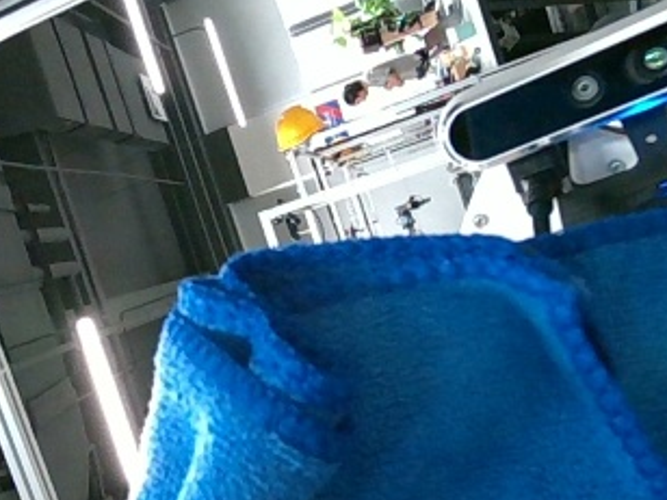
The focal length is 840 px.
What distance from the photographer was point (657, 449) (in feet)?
0.586

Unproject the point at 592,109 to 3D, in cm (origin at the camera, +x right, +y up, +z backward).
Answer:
(6.9, 3.7, -24.3)

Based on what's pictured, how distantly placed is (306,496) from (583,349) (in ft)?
0.225

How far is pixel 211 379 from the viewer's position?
0.454 ft

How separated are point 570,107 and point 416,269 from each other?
0.098 metres

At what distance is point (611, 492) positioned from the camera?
0.166m

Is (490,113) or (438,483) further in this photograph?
(490,113)

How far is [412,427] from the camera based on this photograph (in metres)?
0.161

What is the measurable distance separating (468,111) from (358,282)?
99 millimetres

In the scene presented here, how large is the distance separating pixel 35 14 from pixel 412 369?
1160mm

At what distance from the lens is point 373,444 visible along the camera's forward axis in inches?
6.22

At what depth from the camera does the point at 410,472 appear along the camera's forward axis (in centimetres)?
15.9

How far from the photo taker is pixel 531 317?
173mm

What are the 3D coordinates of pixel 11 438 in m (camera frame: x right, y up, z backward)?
(-0.524, -0.307, -1.295)

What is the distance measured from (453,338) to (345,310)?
0.022 metres

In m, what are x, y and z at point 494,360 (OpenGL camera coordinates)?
(0.031, -0.022, -0.169)

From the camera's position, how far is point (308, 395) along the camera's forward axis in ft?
0.454

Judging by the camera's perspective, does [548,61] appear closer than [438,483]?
No

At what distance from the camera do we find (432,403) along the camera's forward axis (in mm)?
164

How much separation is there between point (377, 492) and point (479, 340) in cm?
3.6
